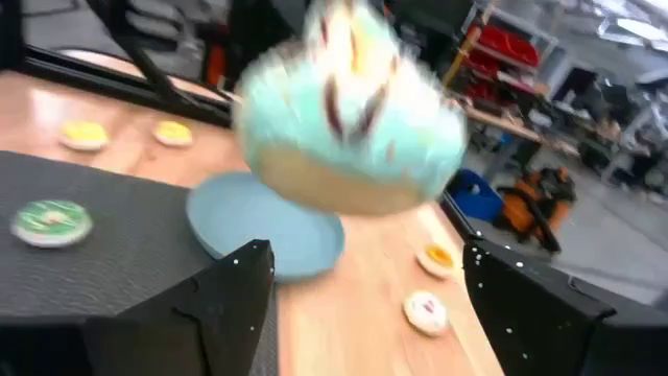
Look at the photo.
In the wrist camera's image, what's the vertical gap between the white donut at 425,311 and the gripper's pointing direction? Down by 18.8 centimetres
Is 65 centimetres more than the distance from the fingertips to the mint-iced donut at 52,224? Write 1 for yes and 0 for no. 1
For alignment with the white donut at 425,311, what lateral step should the arm take? Right by 8.1 centimetres
Along the gripper's forward direction, how far do the fingertips have left to the white donut at 425,311? Roughly 19.3 centimetres
